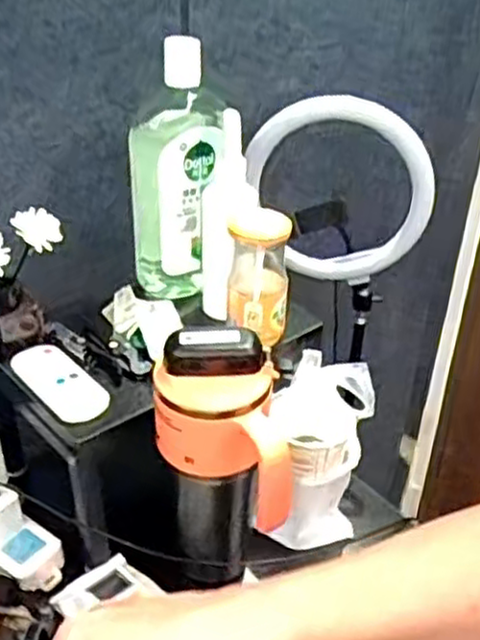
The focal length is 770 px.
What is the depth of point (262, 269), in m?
0.719
